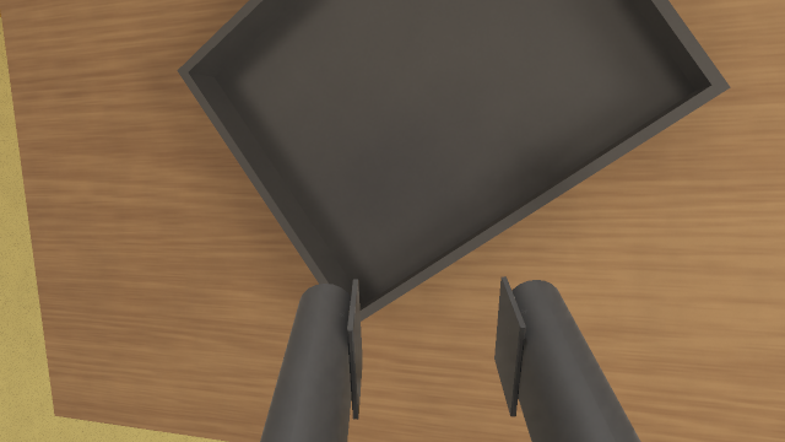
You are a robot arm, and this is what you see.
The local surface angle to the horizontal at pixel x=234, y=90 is 0°.
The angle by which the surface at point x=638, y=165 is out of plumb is 90°.
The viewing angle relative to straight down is 18°.
